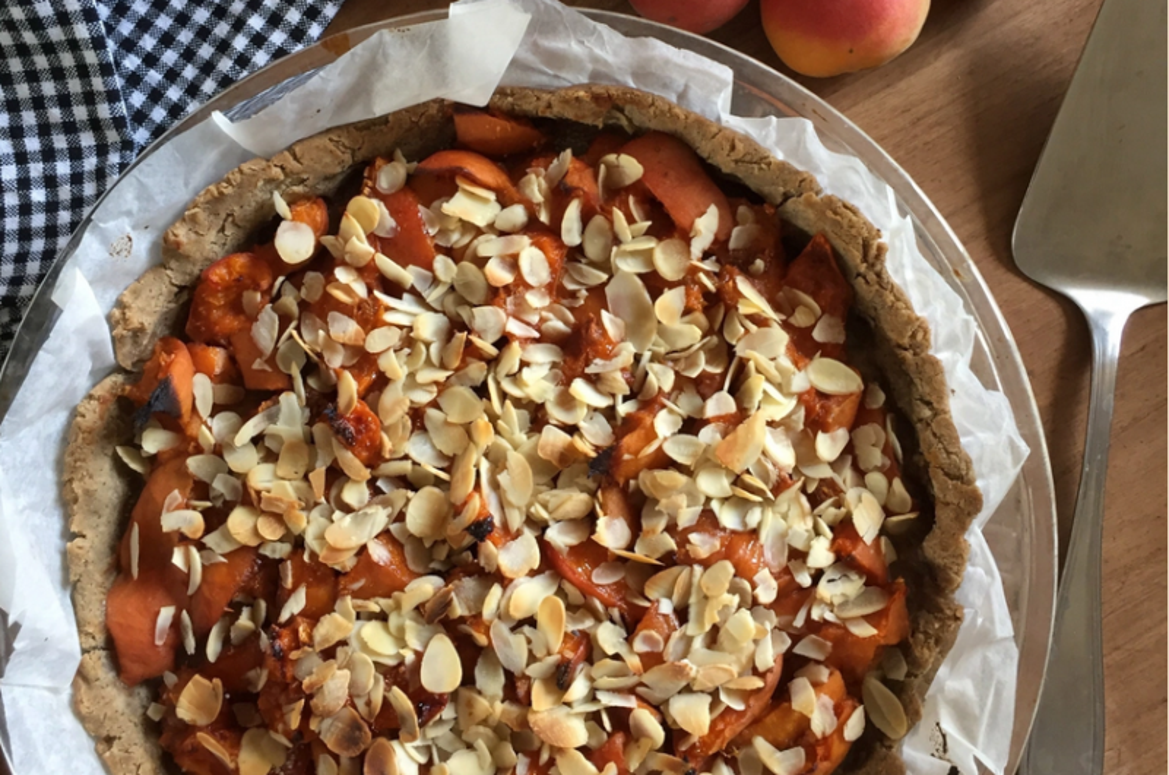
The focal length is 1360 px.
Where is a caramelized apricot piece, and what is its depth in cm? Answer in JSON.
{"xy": [680, 182], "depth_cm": 36.0}
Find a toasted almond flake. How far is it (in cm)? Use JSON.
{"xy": [633, 309], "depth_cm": 35.5}
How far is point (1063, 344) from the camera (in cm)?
39.1
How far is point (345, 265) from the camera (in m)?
0.358
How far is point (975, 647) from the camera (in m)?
0.358
